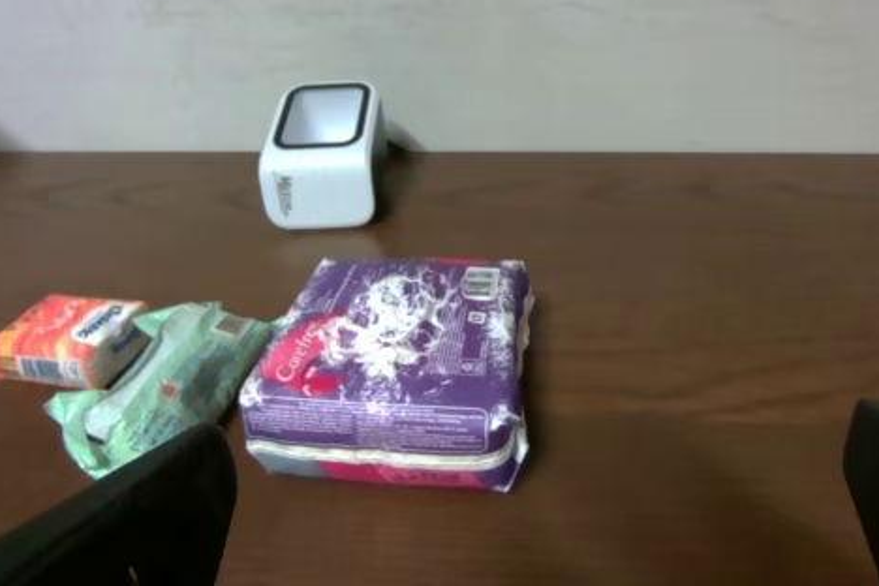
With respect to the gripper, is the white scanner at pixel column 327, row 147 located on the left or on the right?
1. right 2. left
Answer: 2
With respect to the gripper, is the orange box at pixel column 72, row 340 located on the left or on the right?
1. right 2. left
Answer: 2
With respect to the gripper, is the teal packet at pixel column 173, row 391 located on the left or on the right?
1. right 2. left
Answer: 2
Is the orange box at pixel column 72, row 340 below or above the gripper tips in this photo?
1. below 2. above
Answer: 2
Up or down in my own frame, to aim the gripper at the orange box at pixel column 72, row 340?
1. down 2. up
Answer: 1
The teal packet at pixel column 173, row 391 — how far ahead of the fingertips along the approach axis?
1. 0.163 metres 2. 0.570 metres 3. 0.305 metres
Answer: 1
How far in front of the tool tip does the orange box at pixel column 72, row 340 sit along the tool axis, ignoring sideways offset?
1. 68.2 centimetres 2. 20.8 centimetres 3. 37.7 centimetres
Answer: 2
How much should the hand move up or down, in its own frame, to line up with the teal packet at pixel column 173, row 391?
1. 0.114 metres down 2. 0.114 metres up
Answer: 1
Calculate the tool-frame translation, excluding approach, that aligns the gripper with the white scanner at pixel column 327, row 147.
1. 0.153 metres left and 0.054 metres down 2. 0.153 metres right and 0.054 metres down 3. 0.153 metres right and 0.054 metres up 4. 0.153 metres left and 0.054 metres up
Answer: 1
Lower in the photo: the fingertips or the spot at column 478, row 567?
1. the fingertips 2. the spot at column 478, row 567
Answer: 2
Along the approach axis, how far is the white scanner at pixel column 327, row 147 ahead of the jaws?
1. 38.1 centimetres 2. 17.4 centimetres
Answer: 1
